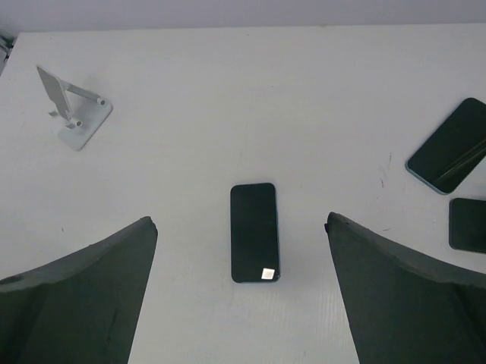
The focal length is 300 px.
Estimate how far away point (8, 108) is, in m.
0.625
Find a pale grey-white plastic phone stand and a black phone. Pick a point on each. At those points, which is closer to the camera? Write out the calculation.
Pale grey-white plastic phone stand: at (83, 121), depth ≈ 56.8 cm
Black phone: at (466, 212), depth ≈ 39.0 cm
Comparison: 39.0 < 56.8
Closer: black phone
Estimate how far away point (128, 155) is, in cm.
52.9
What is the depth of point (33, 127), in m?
0.595
